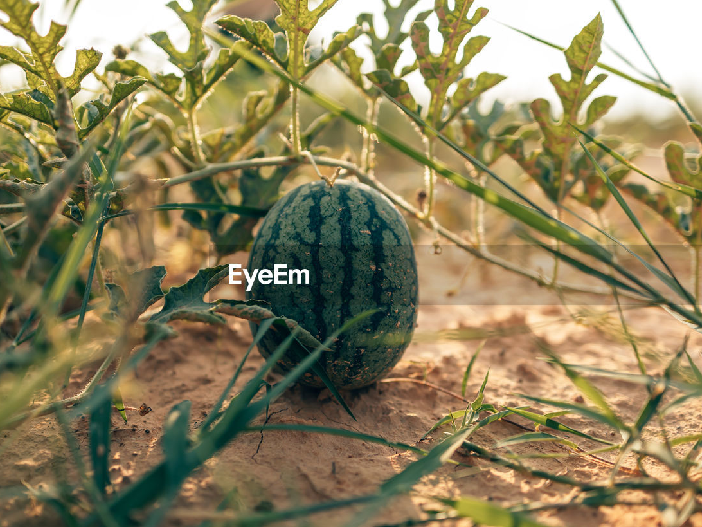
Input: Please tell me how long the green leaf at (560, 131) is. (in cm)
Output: Approx. 18.9 cm
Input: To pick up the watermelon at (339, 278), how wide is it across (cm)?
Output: Approx. 14.7 cm
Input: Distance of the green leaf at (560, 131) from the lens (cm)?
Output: Approx. 63.5 cm
